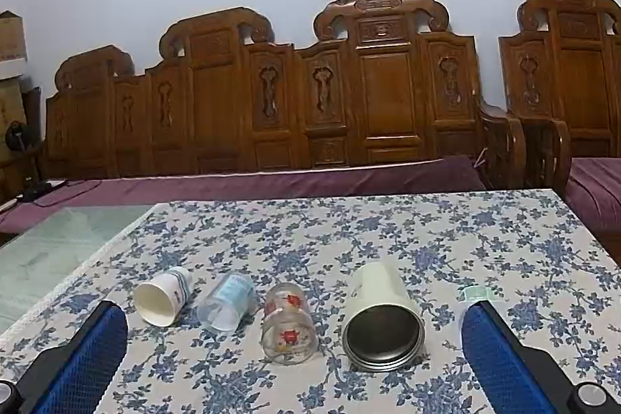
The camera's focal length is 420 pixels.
Question: will need to grip the white paper cup near x=160, y=297, how wide is it
A) 6.4 cm
B) 12.4 cm
Answer: A

Question: distance from camera to the white paper cup near x=160, y=297?
A) 21.9 cm
B) 34.8 cm
C) 87.4 cm
D) 55.1 cm
Answer: D

